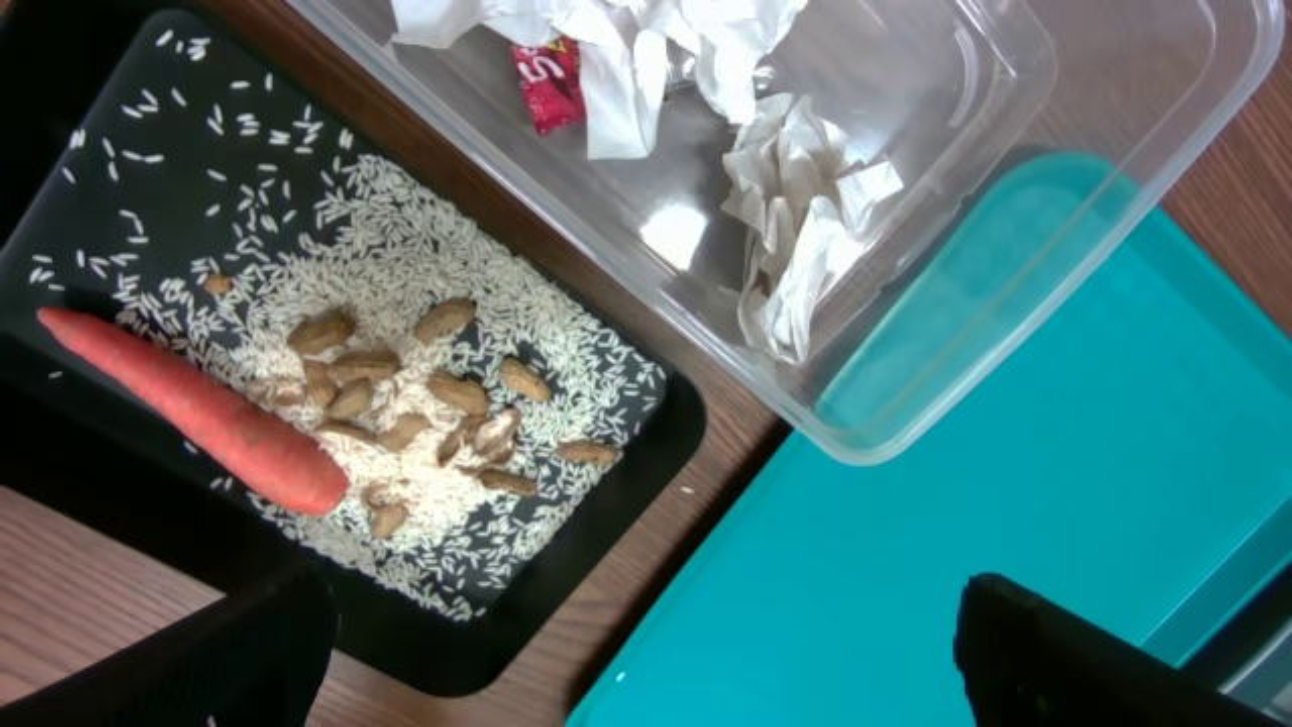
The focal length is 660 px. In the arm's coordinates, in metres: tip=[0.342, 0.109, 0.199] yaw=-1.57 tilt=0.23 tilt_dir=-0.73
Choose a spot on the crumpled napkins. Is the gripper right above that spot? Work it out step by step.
Crumpled napkins: at (810, 182)
Going straight down, the gripper lands at: (575, 310)
Offset right in the picture ≈ 0.081 m
Offset up in the picture ≈ 0.056 m
Picture right, in the arm's axes = (cos(yaw), sin(yaw)) = (cos(-1.57), sin(-1.57)) = (0.001, -1.000)
Picture up, in the arm's axes = (-sin(yaw), cos(yaw)) = (1.000, 0.001)
Move = offset right × picture right + offset up × picture up = 0.081 × (0.001, -1.000) + 0.056 × (1.000, 0.001) = (0.056, -0.081) m
Goal = tip + move = (0.342, 0.109) + (0.056, -0.081) = (0.398, 0.028) m
Length of the move = √(0.056² + (-0.081)²) = 0.098 m
Lined up (within 0.02 m)? 0.098 ≥ 0.02, so no
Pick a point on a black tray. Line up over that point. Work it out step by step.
Black tray: at (122, 164)
Going straight down, the gripper lands at: (575, 310)
Offset right in the picture ≈ -0.171 m
Offset up in the picture ≈ 0.060 m
Picture right, in the arm's axes = (cos(yaw), sin(yaw)) = (cos(-1.57), sin(-1.57)) = (0.001, -1.000)
Picture up, in the arm's axes = (-sin(yaw), cos(yaw)) = (1.000, 0.001)
Move = offset right × picture right + offset up × picture up = -0.171 × (0.001, -1.000) + 0.060 × (1.000, 0.001) = (0.060, 0.171) m
Goal = tip + move = (0.342, 0.109) + (0.060, 0.171) = (0.402, 0.280) m
Length of the move = √(0.060² + 0.171²) = 0.181 m
Lined up before moving (within 0.02 m)? 0.181 ≥ 0.02, so no
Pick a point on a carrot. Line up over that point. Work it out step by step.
Carrot: at (192, 412)
Going straight down, the gripper lands at: (575, 310)
Offset right in the picture ≈ -0.154 m
Offset up in the picture ≈ -0.035 m
Picture right, in the arm's axes = (cos(yaw), sin(yaw)) = (cos(-1.57), sin(-1.57)) = (0.001, -1.000)
Picture up, in the arm's axes = (-sin(yaw), cos(yaw)) = (1.000, 0.001)
Move = offset right × picture right + offset up × picture up = -0.154 × (0.001, -1.000) + (-0.035) × (1.000, 0.001) = (-0.035, 0.154) m
Goal = tip + move = (0.342, 0.109) + (-0.035, 0.154) = (0.307, 0.263) m
Length of the move = √((-0.035)² + 0.154²) = 0.158 m
Lined up before moving (within 0.02 m)? 0.158 ≥ 0.02, so no
